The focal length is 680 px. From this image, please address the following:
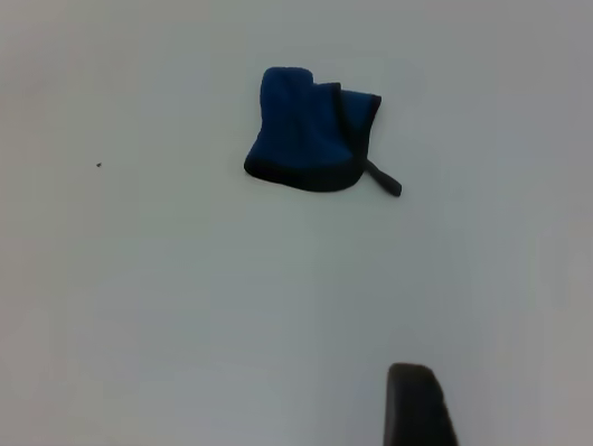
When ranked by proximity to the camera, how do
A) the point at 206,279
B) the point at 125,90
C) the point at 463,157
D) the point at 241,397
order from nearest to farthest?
the point at 241,397 < the point at 206,279 < the point at 463,157 < the point at 125,90

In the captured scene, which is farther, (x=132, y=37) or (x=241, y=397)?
(x=132, y=37)

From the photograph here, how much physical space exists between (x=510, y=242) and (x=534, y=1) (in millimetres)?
277

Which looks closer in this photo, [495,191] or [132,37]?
[495,191]

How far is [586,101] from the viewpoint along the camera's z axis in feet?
2.002

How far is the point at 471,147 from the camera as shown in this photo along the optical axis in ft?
1.930

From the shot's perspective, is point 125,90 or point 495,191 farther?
point 125,90

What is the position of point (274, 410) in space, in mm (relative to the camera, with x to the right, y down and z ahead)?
(-15, 131, 475)

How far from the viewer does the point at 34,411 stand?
0.480 m

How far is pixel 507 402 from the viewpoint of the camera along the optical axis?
1.557 ft

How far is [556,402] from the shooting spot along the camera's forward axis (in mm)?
474

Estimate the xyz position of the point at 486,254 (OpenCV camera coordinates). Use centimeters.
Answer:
(14.7, 2.5, 53.4)

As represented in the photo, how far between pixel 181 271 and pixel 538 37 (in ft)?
1.311

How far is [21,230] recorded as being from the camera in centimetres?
55.9

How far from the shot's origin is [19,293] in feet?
1.735

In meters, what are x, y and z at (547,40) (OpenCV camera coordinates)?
(0.234, -0.170, 0.650)

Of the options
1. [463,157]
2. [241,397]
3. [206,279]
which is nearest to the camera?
[241,397]

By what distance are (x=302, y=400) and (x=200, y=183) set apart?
8.10 inches

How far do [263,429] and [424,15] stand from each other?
427 mm

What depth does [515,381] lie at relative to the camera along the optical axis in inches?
18.97

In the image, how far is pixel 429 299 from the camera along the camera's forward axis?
0.516 metres

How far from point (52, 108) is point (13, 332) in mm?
221

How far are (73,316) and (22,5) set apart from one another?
0.365 metres
